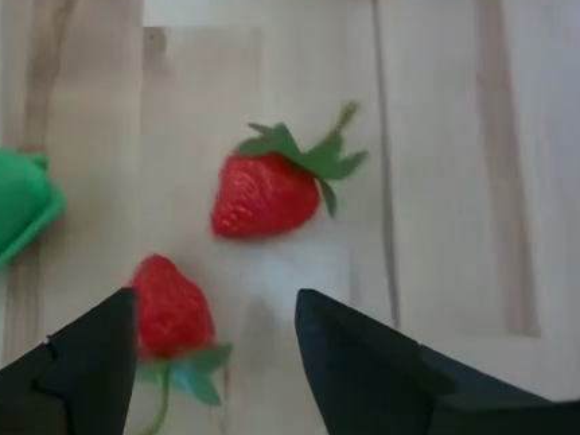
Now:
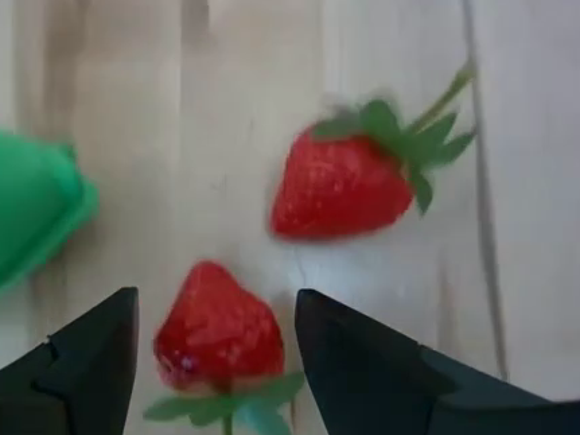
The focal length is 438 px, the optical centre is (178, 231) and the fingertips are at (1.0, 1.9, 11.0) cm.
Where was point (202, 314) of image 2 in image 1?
[146, 296]
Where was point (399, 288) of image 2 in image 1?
[314, 280]
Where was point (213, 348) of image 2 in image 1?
[152, 321]
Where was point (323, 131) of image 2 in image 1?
[246, 148]
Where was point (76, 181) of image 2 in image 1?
[45, 187]
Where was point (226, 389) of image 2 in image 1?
[166, 357]
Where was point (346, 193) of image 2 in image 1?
[263, 200]
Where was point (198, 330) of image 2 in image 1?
[142, 307]
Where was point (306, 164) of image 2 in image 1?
[233, 176]
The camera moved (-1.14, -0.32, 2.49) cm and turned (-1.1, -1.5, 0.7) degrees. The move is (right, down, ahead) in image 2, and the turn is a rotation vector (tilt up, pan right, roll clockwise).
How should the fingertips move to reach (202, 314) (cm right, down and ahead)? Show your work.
Same point in image 1: (146, 296)
Lens distortion: small
With the camera's turn undone = (146, 296) rotated by (1.1, 1.5, -0.7) degrees = (158, 288)
Shift in x = 158 - 202 = -44 px
Pixels from centre = 158 - 178 = -20 px
Depth = (focal length * move right - pixels from centre * move ahead) / shift = (438 * (-1.14) - (-20) * 2.49) / (-44) = (-499.32 - (-49.8)) / (-44) = -449.52 / (-44) = 10.2 cm
Right of the camera = (x - centre x) * depth / focal length = (202 - 178) * 10.2 / 438 = 0.6 cm
Down from the camera = (y - centre y) * depth / focal length = (314 - 231) * 10.2 / 438 = 1.9 cm
From the fingertips = (right, down, depth) - fingertips = (0.6, 1.9, 10.2) - (1.0, 1.9, 11.0) = (-0.4, 0.0, -0.8) cm
If I closed now, would that point be between the fingertips? yes
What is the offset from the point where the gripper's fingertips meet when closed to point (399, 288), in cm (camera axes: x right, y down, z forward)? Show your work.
Same point in image 1: (314, 280)
Lens distortion: small
With the camera's turn undone = (314, 280) rotated by (1.1, 1.5, -0.7) degrees = (327, 270)
Shift in x = 327 - 399 = -72 px
Pixels from centre = 327 - 178 = 149 px
Depth = (focal length * move right - pixels from centre * move ahead) / shift = (438 * (-1.14) - 149 * 2.49) / (-72) = (-499.32 - 371.01) / (-72) = -870.33 / (-72) = 12.1 cm
Right of the camera = (x - centre x) * depth / focal length = (399 - 178) * 12.1 / 438 = 6.1 cm
Down from the camera = (y - centre y) * depth / focal length = (288 - 231) * 12.1 / 438 = 1.6 cm
From the fingertips = (right, down, depth) - fingertips = (6.1, 1.6, 12.1) - (1.0, 1.9, 11.0) = (5.1, -0.3, 1.1) cm
If I closed now, would that point be between the fingertips? no
